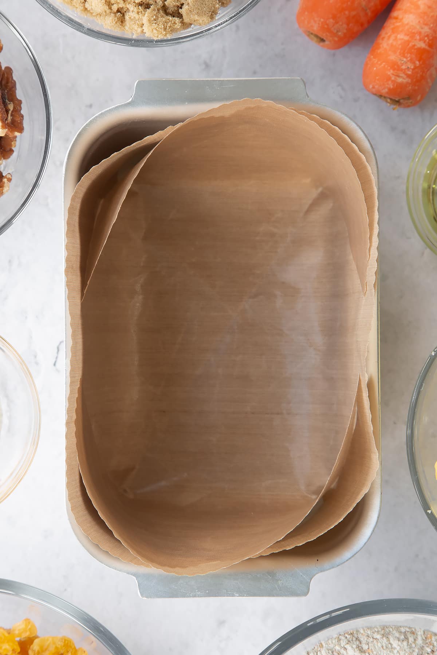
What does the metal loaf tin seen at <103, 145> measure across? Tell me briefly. Somewhere near 15.4 centimetres.
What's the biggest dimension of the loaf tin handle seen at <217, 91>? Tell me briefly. around 8.3 centimetres
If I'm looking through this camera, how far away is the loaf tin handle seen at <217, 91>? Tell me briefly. Roughly 37.5 centimetres from the viewpoint.
